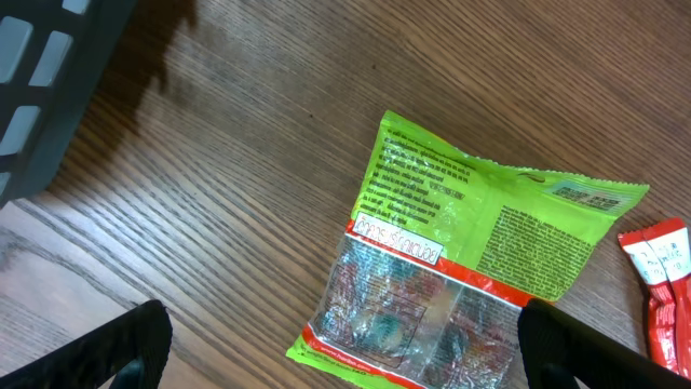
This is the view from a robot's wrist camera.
<question>tool tip to the red packet at pixel (665, 236), distance please
Answer in a sentence.</question>
<answer>From the end effector fingertips to the red packet at pixel (665, 236) it is 0.216 metres.</answer>
